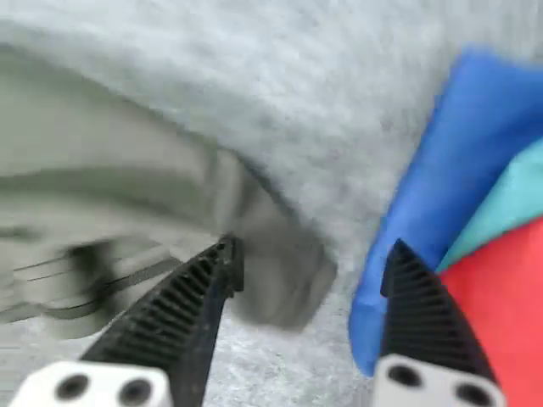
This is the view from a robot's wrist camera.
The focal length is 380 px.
Range to the spot at pixel (514, 336)? The depth at the spot at pixel (514, 336) is 13 centimetres.
Please tell me whether the spot at pixel (15, 311) or the spot at pixel (171, 136) is farther from the camera. Between the spot at pixel (15, 311) and the spot at pixel (171, 136), the more distant from the lens is the spot at pixel (15, 311).
Need depth of the spot at pixel (350, 221) from the camera. The spot at pixel (350, 221) has a depth from the camera of 18 centimetres.
What's the depth of the spot at pixel (369, 268) in this frame? The spot at pixel (369, 268) lies at roughly 18 centimetres from the camera.
distance from the spot at pixel (15, 311) to the spot at pixel (350, 221)? Between the spot at pixel (15, 311) and the spot at pixel (350, 221), the distance is 19 centimetres.
Compute the depth of the spot at pixel (444, 135) in camera coordinates. The camera's distance to the spot at pixel (444, 135) comes out to 15 centimetres.
From this vantage point, how far off is the spot at pixel (302, 60)? The distance from the camera to the spot at pixel (302, 60) is 15 centimetres.
